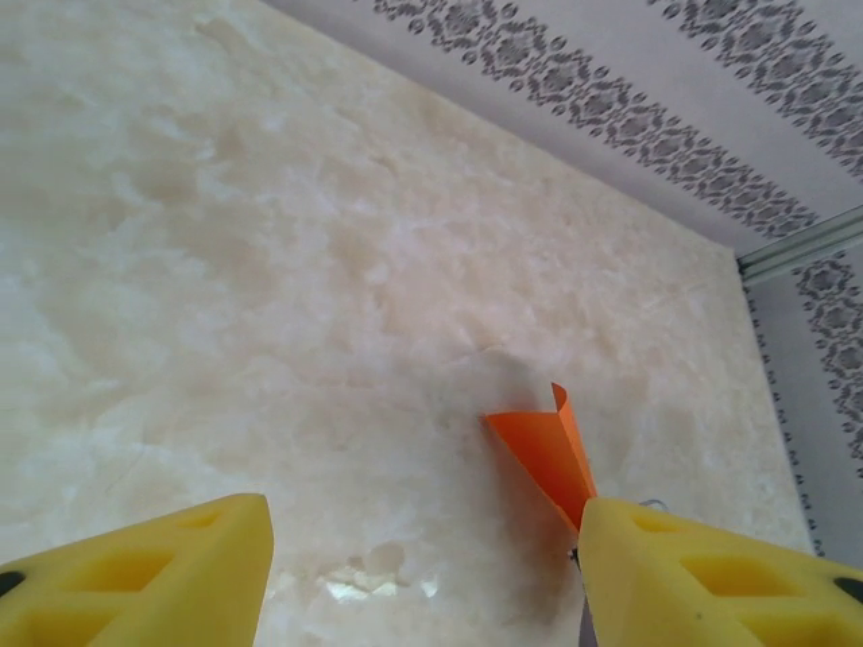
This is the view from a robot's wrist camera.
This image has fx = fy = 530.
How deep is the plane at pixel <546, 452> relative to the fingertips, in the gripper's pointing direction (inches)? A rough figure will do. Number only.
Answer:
9
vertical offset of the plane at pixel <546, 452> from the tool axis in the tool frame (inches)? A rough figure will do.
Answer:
down by 7
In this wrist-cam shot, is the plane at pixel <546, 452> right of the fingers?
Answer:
yes
